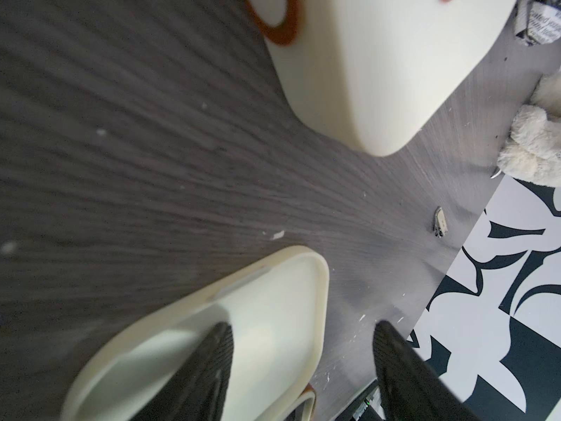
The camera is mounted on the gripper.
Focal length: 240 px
### does the camera sit more than 4.3 inches from the surface at (331,33)
(Y/N)
N

### i need the depth for the surface at (400,231)
I need it in inches. Reply in plain English.
That's 8.0 inches.

### By what amount is the surface at (352,310) deeper than the surface at (117,285)? I need it in inches. Reply in plain English.
I'd say 5.6 inches.

### In this picture, how far from the camera is the surface at (440,194)? I need it in inches. Reply in plain English.
The depth is 9.4 inches.

### Depth ordering question: the surface at (113,135) in front of the surface at (207,398) relative to the camera? (Y/N)
Y

### How much is the distance from the surface at (331,33) to the surface at (440,194)? I need it in inches. Reply in plain English.
Approximately 10.0 inches.

